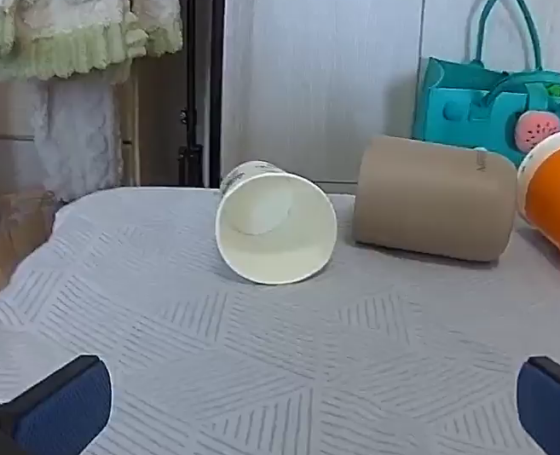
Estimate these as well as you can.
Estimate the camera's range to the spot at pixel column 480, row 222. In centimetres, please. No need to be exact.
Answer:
39 cm.
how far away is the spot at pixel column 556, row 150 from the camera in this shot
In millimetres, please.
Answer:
432 mm.
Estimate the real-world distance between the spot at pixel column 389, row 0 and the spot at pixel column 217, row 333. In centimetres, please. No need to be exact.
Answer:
84 cm.
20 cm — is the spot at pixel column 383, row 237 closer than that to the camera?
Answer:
No.
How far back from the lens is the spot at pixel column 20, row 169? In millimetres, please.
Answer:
1245 mm.
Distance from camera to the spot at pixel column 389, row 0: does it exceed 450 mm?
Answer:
Yes.
